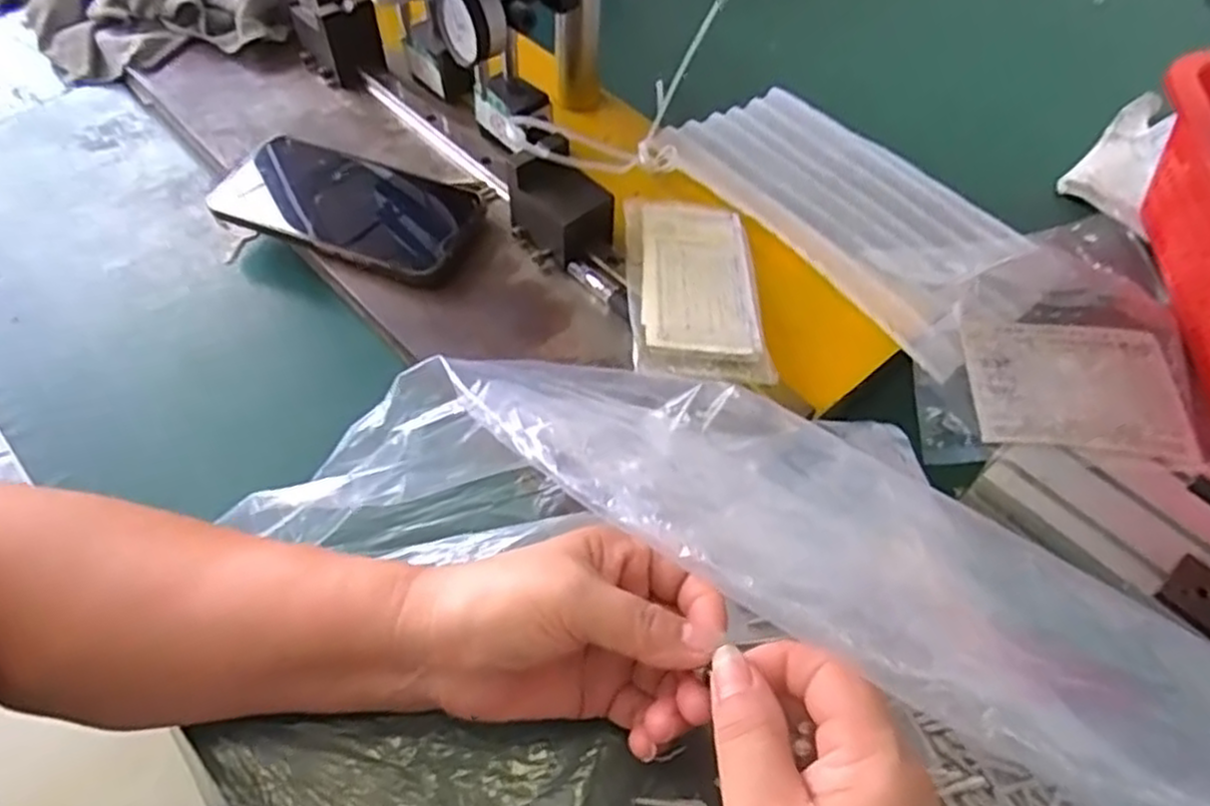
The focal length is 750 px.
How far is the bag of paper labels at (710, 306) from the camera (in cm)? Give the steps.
Opposite edges: (700, 205), (700, 378)
Real size ~ 9.9 cm
Size in pixels = 378 - 205 = 173 px
Depth = focal length * real size / size in pixels = 750 * 9.9 / 173 = 42.9 cm
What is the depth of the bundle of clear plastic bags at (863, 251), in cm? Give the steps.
Opposite edges: (668, 131), (959, 366)
Real size ~ 24.5 cm
Size in pixels = sqrt((959 - 668)**2 + (366 - 131)**2) = 374 px
Depth = focal length * real size / size in pixels = 750 * 24.5 / 374 = 49.1 cm
